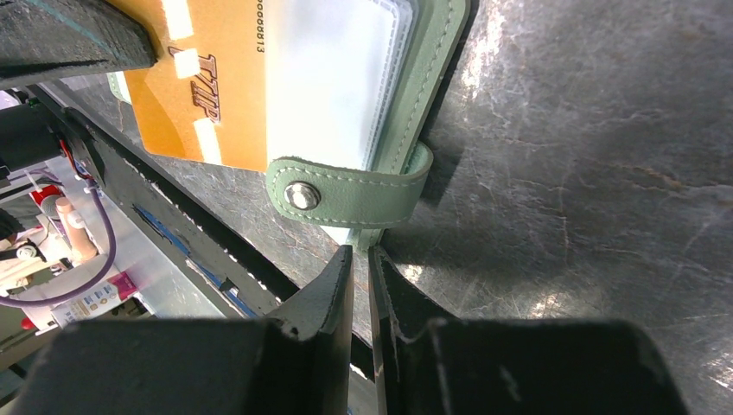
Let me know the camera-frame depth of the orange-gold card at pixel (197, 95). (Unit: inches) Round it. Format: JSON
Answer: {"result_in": 5}
